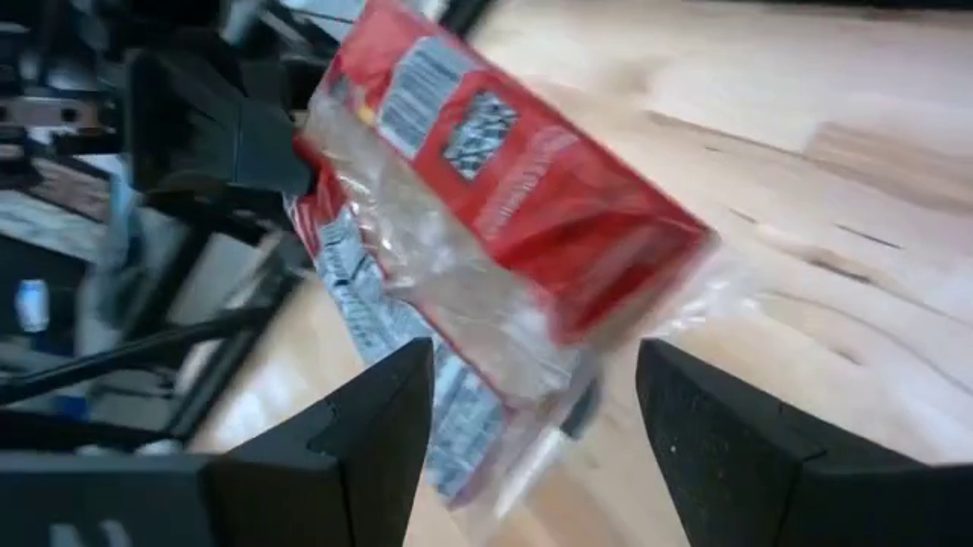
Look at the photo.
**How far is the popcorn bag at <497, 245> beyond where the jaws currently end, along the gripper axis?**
38 millimeters

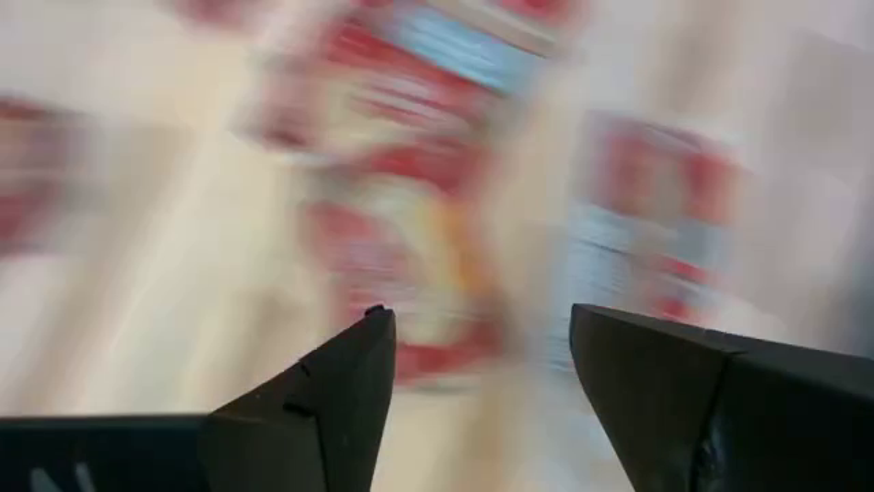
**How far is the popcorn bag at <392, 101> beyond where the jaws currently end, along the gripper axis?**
257 millimeters

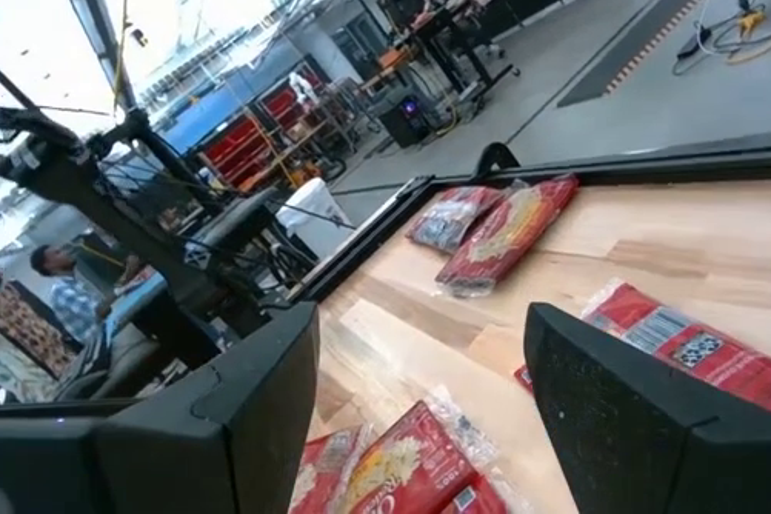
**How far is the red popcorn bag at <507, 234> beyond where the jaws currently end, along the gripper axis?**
406 millimeters

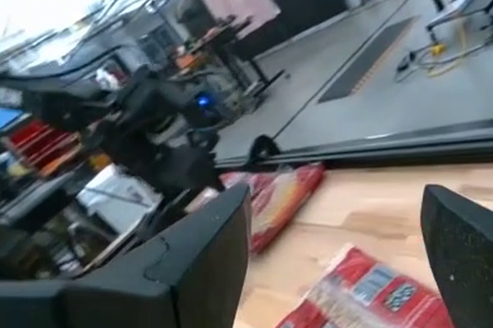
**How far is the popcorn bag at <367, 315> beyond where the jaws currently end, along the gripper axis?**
150 millimeters

